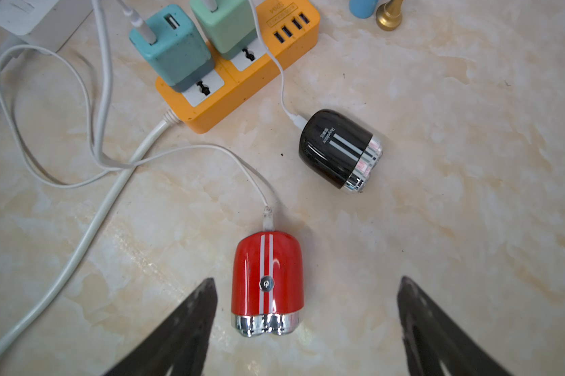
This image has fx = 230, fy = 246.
<question>Moving forward 40 cm along where it's aimed, does the hand stay short of the orange power strip at x=243, y=93? True or false?</question>
<answer>false</answer>
<question>Left or right of the claw is the green adapter at x=225, y=16?</question>
<answer>My answer: left.</answer>
<question>The orange power strip at x=243, y=93 — how much sideways and how much up or down to line up? Round it.</question>
<answer>Roughly 6 cm to the left and 5 cm up.</answer>
<question>In this image, how far are the gripper's fingertips from the red electric shaver at x=267, y=277? Round it.</question>
<answer>Around 9 cm, I'd say.</answer>
<question>move needed by the fingertips to reach the black shaver at x=336, y=146, gripper frame
Round it.</question>
<answer>Move the gripper 2 cm to the right, 1 cm up and 12 cm forward.</answer>
<question>Please estimate how far the teal adapter at x=169, y=48 lies ahead of the gripper tips along its pointing axis. Round it.</question>
<answer>About 11 cm along the axis.</answer>
<question>In the end effector frame, what up/down move lines me up with the teal adapter at x=169, y=48? Round it.</question>
<answer>Estimate: 9 cm up.</answer>
